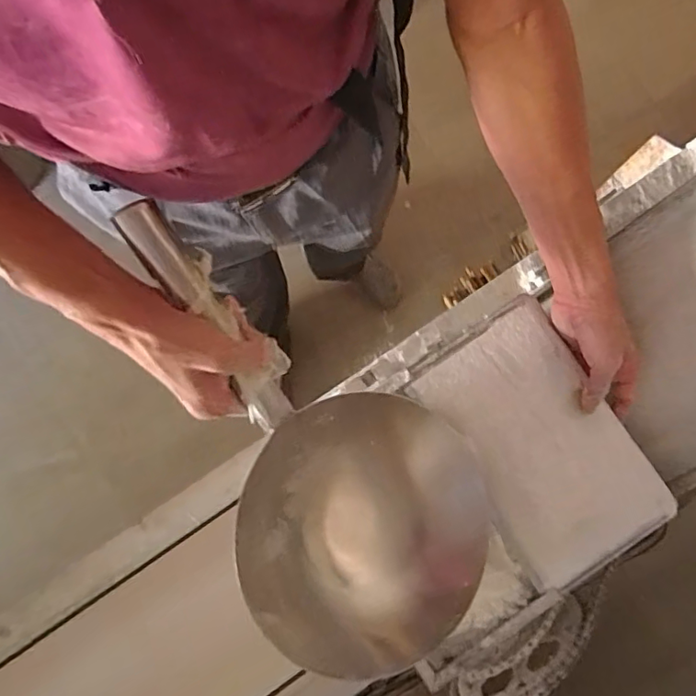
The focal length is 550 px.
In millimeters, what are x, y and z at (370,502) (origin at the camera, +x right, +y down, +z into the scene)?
(26, 140, 504)

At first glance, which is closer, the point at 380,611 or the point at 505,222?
the point at 380,611

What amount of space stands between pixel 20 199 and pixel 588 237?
461 millimetres

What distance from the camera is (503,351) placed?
0.547 m

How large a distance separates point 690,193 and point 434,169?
1006 millimetres

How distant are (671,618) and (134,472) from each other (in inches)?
51.26

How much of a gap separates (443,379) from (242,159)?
28.5cm

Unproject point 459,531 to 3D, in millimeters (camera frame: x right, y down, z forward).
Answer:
(111, 176, 516)

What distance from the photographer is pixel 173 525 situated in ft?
2.589

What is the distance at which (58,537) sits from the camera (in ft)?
4.673

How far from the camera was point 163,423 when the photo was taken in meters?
1.570

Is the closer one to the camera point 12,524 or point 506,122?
point 506,122

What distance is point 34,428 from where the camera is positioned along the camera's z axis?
1508 millimetres

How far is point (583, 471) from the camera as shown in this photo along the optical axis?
1.761 feet

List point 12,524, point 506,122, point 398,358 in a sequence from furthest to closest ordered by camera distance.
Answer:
point 12,524 → point 398,358 → point 506,122

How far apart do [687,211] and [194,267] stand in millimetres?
458

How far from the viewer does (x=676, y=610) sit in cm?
106.7

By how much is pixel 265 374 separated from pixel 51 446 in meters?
1.217

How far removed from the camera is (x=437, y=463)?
53.5cm

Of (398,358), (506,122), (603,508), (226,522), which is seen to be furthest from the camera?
(226,522)

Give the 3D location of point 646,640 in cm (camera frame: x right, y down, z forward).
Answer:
(61.6, 59.9, 104.5)

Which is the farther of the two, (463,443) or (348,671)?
(463,443)

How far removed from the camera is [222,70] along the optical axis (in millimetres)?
315
